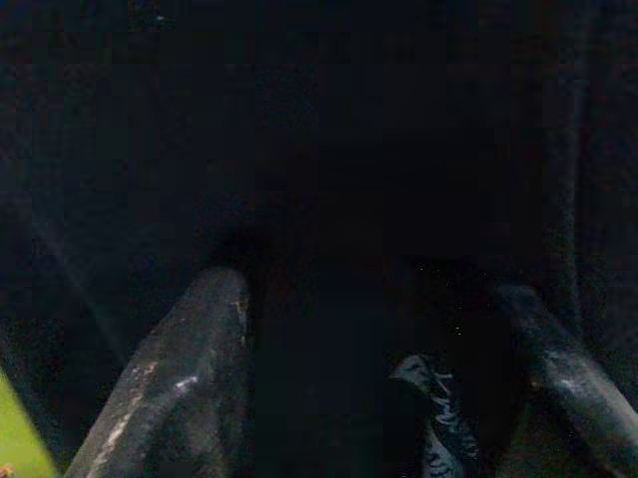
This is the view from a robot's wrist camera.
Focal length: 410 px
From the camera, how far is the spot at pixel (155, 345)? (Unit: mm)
61 millimeters
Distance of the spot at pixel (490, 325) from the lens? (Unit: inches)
2.7 inches
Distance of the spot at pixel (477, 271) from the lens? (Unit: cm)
7.3 centimeters
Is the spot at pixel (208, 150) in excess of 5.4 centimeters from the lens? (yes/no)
yes
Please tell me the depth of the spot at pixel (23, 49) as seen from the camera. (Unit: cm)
7.7 centimeters
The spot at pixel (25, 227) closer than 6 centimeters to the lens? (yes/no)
no
